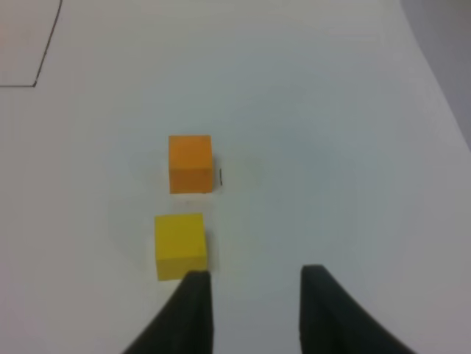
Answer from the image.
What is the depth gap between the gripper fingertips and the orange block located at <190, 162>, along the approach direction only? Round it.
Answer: 0.27 meters
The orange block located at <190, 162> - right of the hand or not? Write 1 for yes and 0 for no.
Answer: 0
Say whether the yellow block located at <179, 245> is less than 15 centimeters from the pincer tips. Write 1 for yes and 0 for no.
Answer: 0
